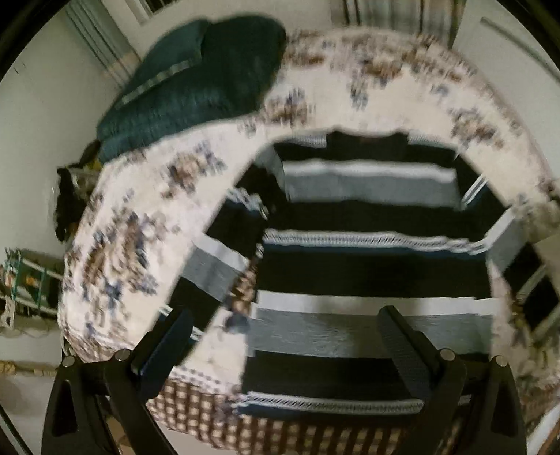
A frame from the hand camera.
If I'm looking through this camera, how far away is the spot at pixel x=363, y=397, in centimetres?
24.6 centimetres
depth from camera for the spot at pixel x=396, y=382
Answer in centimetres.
24.4 centimetres
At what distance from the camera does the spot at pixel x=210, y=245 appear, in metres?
0.424 metres
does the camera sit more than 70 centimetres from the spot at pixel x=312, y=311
No
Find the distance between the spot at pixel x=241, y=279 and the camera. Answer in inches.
15.1 inches
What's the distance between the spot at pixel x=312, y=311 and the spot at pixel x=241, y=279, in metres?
0.136 metres
